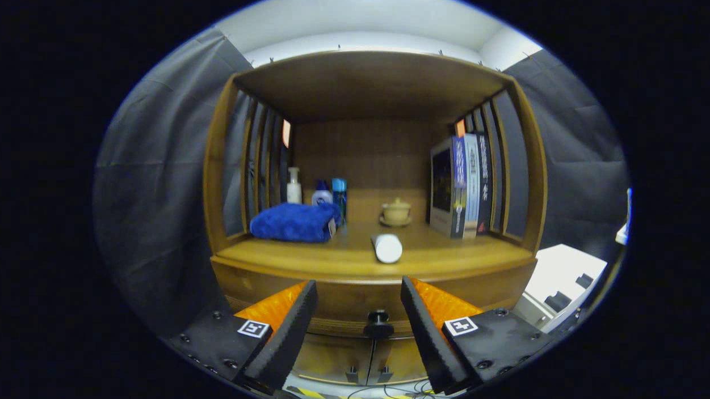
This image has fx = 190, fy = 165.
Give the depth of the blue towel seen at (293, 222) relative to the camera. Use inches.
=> That's 14.7 inches.
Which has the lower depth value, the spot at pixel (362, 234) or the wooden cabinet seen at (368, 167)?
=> The spot at pixel (362, 234) is closer to the camera.
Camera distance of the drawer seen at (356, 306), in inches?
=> I'd say 8.3 inches.
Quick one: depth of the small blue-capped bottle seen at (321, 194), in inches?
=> Estimated at 21.8 inches.
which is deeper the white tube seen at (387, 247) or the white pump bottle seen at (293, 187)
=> Probably the white pump bottle.
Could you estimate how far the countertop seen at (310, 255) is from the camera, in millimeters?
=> Its depth is about 300 millimeters.
